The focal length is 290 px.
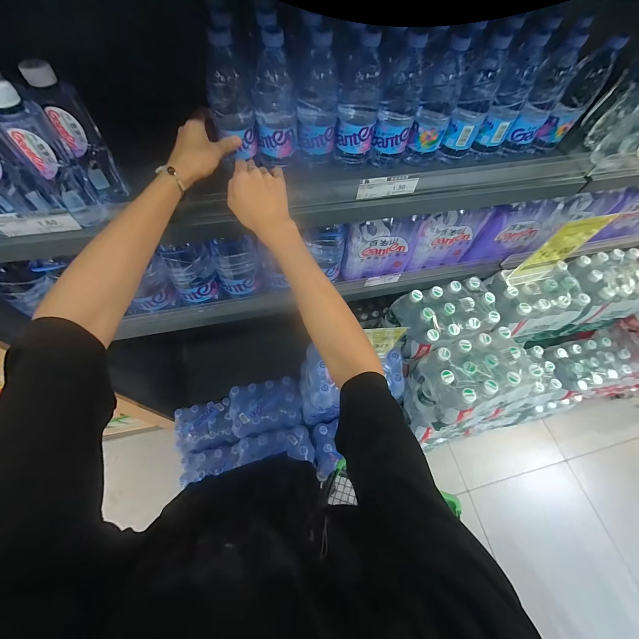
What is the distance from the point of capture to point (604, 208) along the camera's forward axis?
0.738 m

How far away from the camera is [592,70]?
504mm

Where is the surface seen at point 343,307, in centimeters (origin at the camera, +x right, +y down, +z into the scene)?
(3.4, -1.7, 41.8)

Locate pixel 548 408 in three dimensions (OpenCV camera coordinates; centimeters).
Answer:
(84.7, 33.0, 107.3)

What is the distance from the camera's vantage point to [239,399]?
1.108 m

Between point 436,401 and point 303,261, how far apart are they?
0.557 meters

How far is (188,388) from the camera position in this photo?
1.585m

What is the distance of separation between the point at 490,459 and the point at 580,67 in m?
1.602

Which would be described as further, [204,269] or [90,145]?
[204,269]

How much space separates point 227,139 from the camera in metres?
0.466

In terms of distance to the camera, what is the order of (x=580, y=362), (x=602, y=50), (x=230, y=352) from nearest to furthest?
(x=602, y=50) < (x=580, y=362) < (x=230, y=352)

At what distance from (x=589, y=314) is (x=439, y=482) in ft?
3.687

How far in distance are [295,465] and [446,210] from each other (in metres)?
0.674

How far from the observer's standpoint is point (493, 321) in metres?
0.771

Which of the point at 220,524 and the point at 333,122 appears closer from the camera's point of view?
the point at 220,524

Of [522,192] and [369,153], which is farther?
[522,192]

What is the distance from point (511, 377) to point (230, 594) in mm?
705

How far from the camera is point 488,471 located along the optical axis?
1.490 m

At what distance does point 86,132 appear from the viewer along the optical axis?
40.6 cm

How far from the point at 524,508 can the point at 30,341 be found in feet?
7.077

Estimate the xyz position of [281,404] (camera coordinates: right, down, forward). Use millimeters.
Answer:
(-144, 325, 1103)

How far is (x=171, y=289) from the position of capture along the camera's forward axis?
0.681 metres

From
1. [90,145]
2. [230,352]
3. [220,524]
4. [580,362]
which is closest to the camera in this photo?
[220,524]
